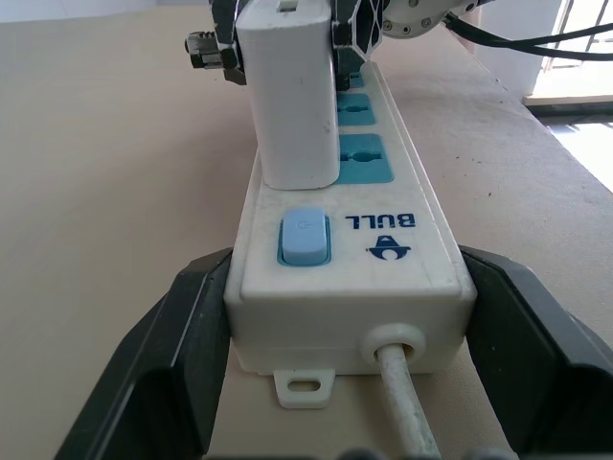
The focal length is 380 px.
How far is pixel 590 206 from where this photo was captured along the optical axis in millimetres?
151

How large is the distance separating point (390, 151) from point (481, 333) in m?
0.069

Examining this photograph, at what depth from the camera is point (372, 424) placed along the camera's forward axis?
0.310 ft

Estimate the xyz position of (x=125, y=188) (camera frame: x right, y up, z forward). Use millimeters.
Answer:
(-90, 21, 187)

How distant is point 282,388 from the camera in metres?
0.099

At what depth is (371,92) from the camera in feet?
0.568

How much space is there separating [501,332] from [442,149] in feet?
0.449

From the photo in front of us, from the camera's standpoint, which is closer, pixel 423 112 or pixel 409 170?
pixel 409 170

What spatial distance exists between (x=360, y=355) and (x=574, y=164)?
0.150 m

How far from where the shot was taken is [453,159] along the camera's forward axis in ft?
0.604

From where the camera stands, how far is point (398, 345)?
9.0 cm

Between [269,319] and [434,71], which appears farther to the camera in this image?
[434,71]

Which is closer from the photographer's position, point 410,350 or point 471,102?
point 410,350

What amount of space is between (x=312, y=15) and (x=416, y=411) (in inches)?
3.58

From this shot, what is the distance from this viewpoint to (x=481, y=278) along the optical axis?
0.083 meters

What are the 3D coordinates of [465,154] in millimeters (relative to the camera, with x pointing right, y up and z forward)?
(79, 38, 187)

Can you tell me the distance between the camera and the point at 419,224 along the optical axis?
0.325 feet

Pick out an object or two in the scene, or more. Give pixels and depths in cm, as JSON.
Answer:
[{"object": "blue switch", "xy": [303, 238], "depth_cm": 9.2}, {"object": "charger", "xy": [291, 96], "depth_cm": 9.6}, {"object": "strip", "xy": [383, 249], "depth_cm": 9.3}]
